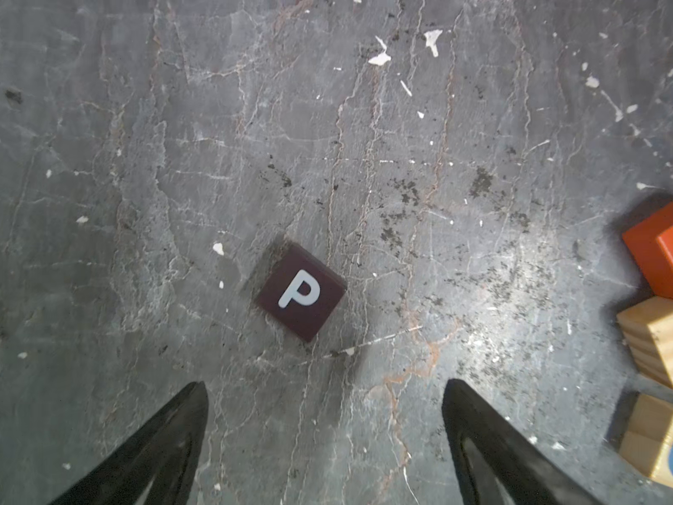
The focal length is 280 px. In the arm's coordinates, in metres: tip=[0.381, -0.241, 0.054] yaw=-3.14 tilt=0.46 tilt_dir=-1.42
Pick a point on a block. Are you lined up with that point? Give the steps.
Block: at (655, 446)
Spot straight below the gripper: (331, 355)
Error right in the image ≈ 0.135 m
Error up in the image ≈ -0.030 m
Image right, in the arm's axes = (cos(yaw), sin(yaw)) = (cos(-3.14), sin(-3.14)) = (-1.000, -0.002)
Image up, in the arm's axes = (-sin(yaw), cos(yaw)) = (0.002, -1.000)
Move = error right × image right + error up × image up = 0.135 × (-1.000, -0.002) + (-0.030) × (0.002, -1.000) = (-0.135, 0.030) m
New position = tip + move = (0.381, -0.241) + (-0.135, 0.030) = (0.246, -0.211) m
Distance to move = √((-0.135)² + 0.030²) = 0.138 m
Lined up (within 0.02 m)? 0.138 ≥ 0.02, so no
